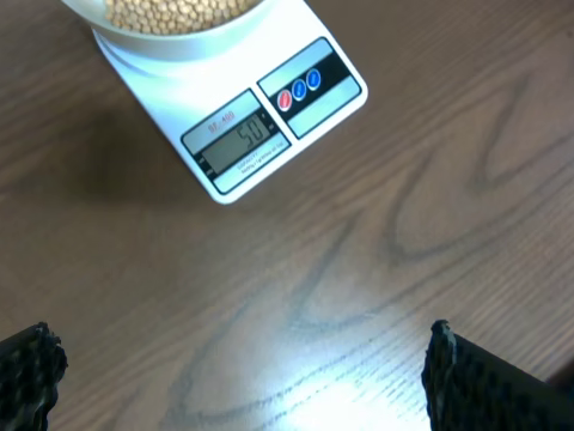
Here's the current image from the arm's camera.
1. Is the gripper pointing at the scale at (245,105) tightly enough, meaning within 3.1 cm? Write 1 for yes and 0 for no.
1
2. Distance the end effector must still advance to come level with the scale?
23.2 cm
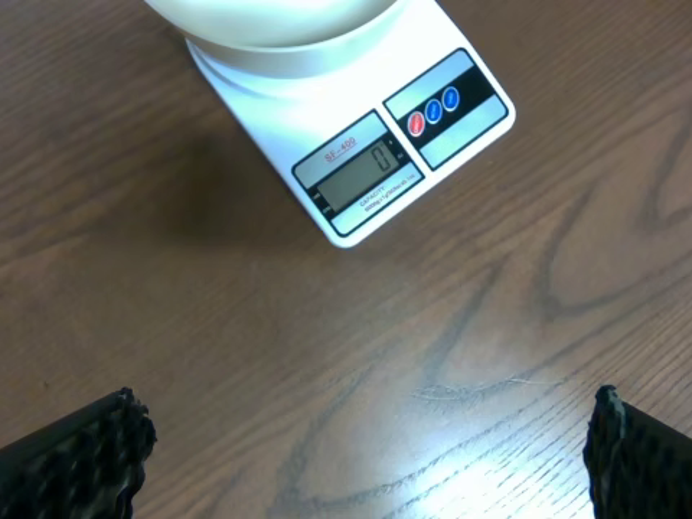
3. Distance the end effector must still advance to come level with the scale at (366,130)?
23.4 cm
